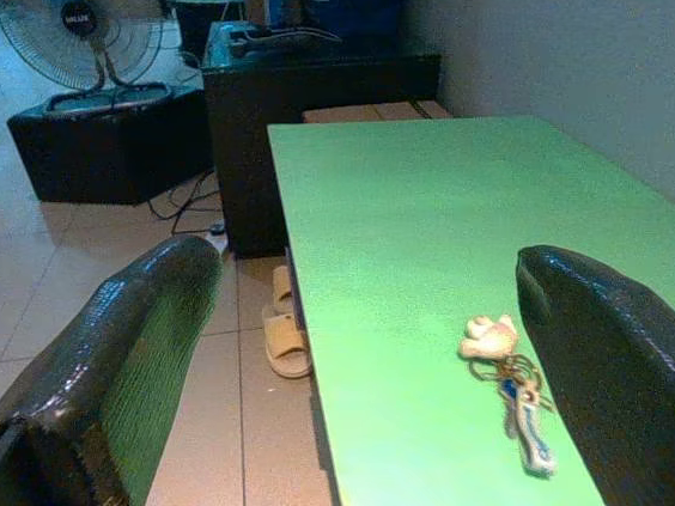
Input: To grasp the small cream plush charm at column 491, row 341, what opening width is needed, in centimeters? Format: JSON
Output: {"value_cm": 3.6}
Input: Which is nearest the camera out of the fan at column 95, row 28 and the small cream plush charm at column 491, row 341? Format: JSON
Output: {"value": "small cream plush charm"}
